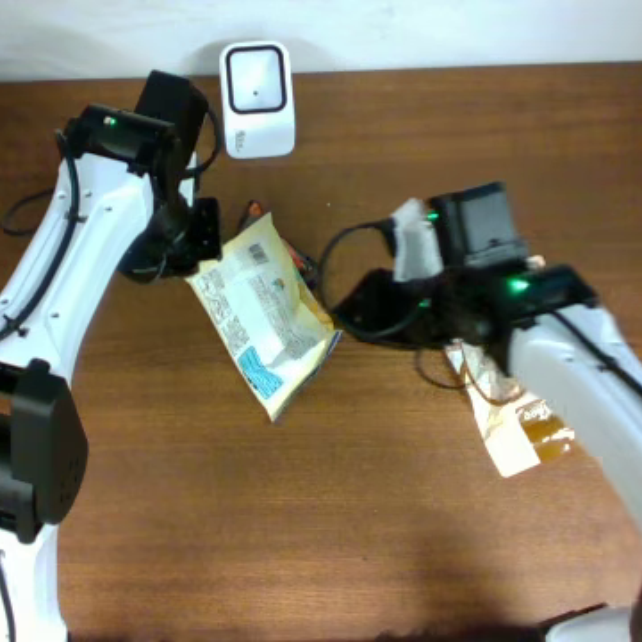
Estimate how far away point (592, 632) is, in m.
0.605
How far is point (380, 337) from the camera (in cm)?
72.0
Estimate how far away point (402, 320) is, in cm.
72.8
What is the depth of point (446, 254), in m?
0.670
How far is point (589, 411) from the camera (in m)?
0.517
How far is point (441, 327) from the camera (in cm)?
69.8
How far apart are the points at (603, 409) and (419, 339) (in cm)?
24.4
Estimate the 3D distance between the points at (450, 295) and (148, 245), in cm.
27.0
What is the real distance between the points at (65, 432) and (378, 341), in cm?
32.4
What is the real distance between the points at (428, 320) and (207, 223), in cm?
22.7
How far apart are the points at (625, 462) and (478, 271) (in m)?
0.198
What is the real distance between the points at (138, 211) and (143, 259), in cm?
18.3
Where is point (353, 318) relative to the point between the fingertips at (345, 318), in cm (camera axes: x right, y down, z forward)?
0.9, 0.0, 0.2
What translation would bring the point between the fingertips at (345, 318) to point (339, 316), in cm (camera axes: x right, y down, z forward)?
-0.7, -0.2, -1.3
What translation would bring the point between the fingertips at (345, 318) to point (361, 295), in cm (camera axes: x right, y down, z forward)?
1.0, -2.2, -5.0
